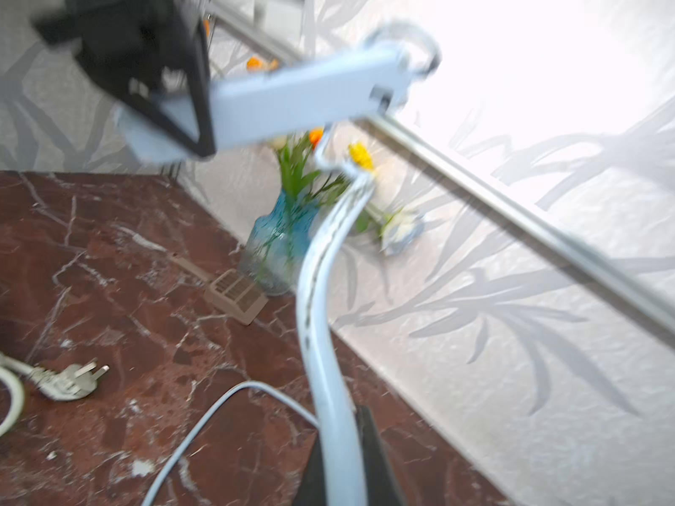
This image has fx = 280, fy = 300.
the spot at (x=64, y=314) depth from viewpoint (cm): 38
distance from camera to the spot at (x=54, y=311) (cm): 38
camera depth of the spot at (x=495, y=415) (cm): 53
farther of the spot at (x=312, y=79) and the spot at (x=36, y=360): spot at (x=36, y=360)
the spot at (x=463, y=162) observed depth (cm): 45
range to the spot at (x=571, y=481) (cm): 48
spatial distance the spot at (x=64, y=314) to the spot at (x=495, y=415) (cm): 70
